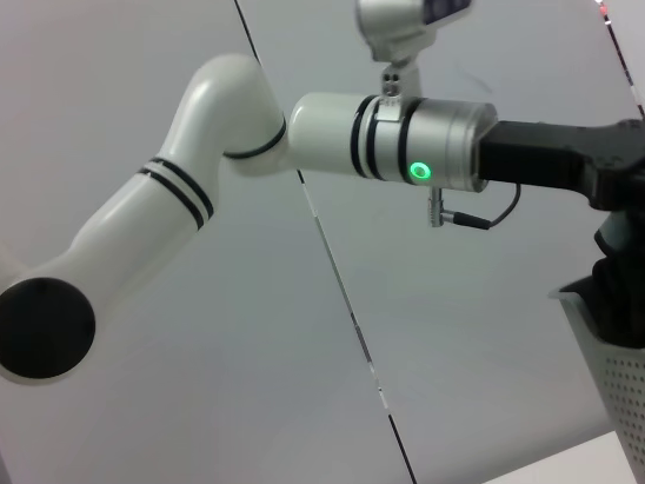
### Is pixel (126, 60) at less than 30 centimeters from the camera? Write 1 for yes and 0 for no.
0

### Between pixel (30, 335) and pixel (350, 402), which is at greater depth?
Pixel (350, 402).

### How far is pixel (552, 277) to pixel (493, 87)? (in cm) No need to be exact.
22 centimeters.

### For this image, determine the depth of pixel (493, 87). (in cm) No need to be exact.
79 centimeters.

### What's the as-the-crow-flies distance from pixel (112, 30) to pixel (350, 402)? (in cm) No need to be exact.
47 centimeters.

